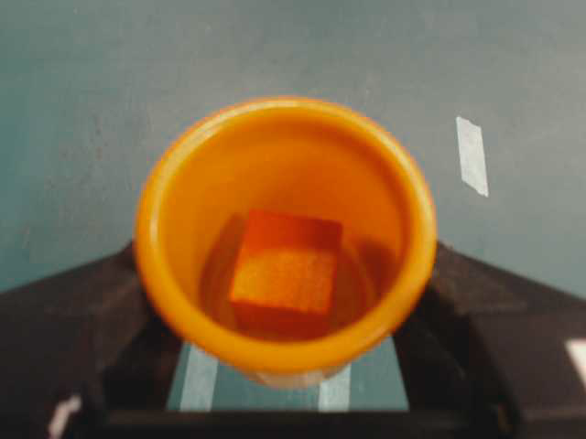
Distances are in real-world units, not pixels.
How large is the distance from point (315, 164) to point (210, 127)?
1.09 inches

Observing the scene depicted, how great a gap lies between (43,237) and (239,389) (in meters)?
0.11

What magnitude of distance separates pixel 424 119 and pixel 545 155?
61mm

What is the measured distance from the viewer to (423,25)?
317 mm

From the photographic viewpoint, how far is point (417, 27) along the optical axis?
31.6 cm

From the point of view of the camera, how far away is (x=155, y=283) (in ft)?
0.34

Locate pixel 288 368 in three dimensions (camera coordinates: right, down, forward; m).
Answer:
(0.001, 0.024, 0.093)

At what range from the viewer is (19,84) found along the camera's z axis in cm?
29.4

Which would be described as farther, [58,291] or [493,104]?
[493,104]

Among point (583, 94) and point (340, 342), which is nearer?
point (340, 342)

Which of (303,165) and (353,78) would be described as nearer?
(303,165)

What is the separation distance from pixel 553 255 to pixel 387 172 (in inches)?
6.71

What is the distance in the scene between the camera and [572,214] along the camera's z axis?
26.8 cm

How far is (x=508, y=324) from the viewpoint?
0.08 metres

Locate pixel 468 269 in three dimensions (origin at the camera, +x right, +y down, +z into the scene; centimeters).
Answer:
(3.3, 1.0, 10.5)

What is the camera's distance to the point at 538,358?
0.08m

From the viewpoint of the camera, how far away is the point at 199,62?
0.992 ft

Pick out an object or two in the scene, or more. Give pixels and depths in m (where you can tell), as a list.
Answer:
- small darker orange block (287, 272)
- cup (285, 234): 0.132 m
